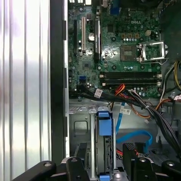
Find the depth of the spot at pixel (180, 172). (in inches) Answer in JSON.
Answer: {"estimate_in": 3.7}
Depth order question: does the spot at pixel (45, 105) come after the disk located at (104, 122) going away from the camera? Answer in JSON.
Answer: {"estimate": true}
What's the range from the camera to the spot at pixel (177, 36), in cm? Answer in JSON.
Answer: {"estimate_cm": 32.7}
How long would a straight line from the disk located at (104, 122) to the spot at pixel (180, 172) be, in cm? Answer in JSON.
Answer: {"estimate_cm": 15.6}
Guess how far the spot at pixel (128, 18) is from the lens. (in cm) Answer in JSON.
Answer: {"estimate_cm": 39.3}
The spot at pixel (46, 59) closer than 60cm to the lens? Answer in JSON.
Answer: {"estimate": true}
